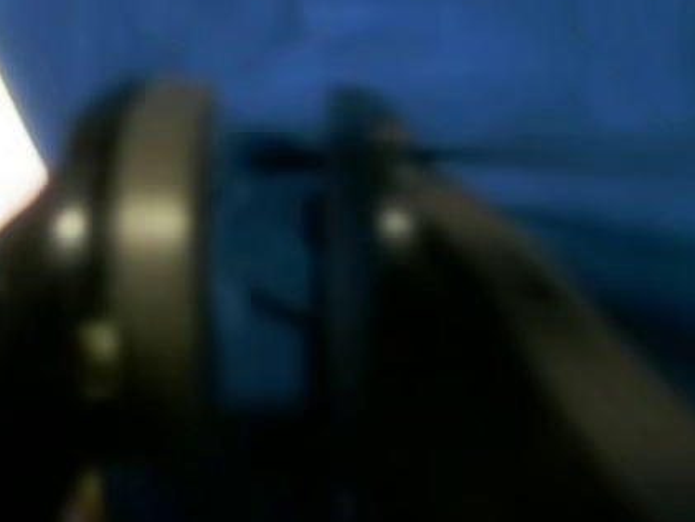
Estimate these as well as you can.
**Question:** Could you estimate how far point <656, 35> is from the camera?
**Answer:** 5.9 inches

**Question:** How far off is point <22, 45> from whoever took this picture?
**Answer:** 6.0 inches

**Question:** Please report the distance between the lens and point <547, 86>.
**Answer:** 5.9 inches

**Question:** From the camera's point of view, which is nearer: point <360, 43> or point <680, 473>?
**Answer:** Point <680, 473>

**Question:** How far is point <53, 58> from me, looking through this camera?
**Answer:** 6.0 inches

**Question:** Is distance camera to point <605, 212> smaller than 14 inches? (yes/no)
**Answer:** Yes

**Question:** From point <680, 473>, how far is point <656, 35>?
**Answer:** 4.0 inches

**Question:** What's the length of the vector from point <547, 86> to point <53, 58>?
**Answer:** 3.3 inches

